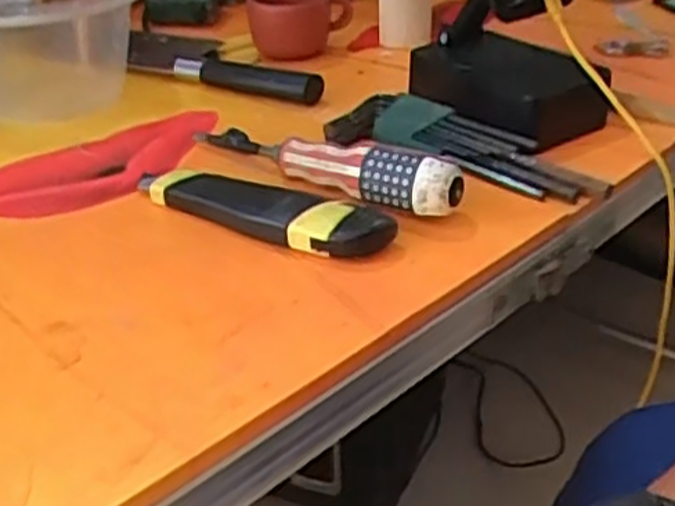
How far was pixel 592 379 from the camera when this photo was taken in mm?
1040

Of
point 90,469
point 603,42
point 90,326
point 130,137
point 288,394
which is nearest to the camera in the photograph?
point 90,469

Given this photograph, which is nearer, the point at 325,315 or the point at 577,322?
the point at 325,315

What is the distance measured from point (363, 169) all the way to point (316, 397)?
0.149m

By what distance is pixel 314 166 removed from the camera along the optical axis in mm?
482

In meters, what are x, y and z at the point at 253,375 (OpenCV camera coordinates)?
(-0.035, 0.051, 0.358)

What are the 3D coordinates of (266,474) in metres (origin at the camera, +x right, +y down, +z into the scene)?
(-0.028, 0.088, 0.343)

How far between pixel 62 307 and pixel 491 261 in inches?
8.13

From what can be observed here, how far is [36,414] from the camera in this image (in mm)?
334

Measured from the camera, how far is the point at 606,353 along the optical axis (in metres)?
1.037

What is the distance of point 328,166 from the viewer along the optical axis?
476 millimetres

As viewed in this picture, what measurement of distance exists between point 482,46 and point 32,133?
314 millimetres

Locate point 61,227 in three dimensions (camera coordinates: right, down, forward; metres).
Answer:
(-0.147, -0.014, 0.455)

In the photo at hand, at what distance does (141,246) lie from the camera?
441mm

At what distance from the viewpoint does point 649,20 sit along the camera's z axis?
2.331ft

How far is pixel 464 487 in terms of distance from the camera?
3.244 ft

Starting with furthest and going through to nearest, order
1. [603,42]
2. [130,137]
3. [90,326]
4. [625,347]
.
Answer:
[625,347]
[603,42]
[130,137]
[90,326]

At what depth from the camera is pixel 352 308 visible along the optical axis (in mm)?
392

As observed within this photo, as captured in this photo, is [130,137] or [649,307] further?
[649,307]

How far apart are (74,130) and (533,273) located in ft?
1.081

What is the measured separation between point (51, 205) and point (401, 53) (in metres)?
0.327

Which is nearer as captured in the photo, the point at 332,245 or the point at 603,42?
the point at 332,245

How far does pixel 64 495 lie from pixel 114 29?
0.392 metres
